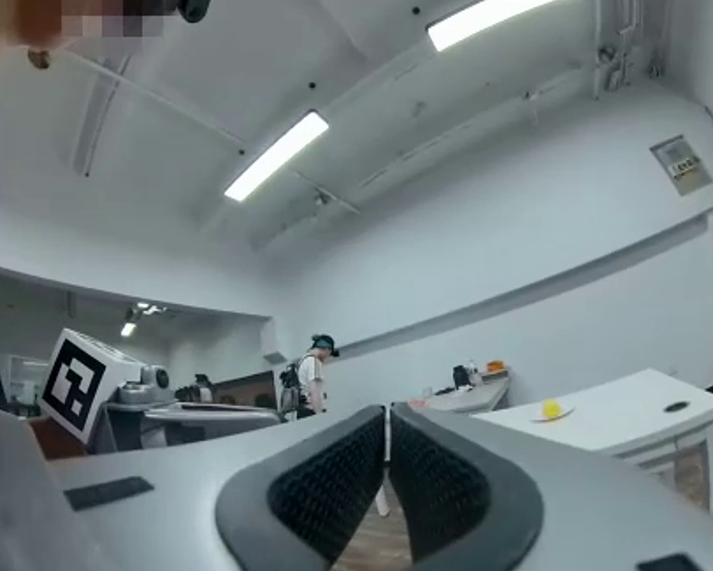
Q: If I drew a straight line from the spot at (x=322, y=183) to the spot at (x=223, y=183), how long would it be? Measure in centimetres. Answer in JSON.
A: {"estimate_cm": 119.7}
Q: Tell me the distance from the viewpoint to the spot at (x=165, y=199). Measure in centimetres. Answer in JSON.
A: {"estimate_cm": 293.6}
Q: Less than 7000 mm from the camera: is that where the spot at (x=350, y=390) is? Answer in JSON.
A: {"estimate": true}
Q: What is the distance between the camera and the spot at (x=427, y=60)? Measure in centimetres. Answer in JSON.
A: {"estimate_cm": 167.3}
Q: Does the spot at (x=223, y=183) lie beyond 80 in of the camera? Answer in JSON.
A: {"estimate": true}
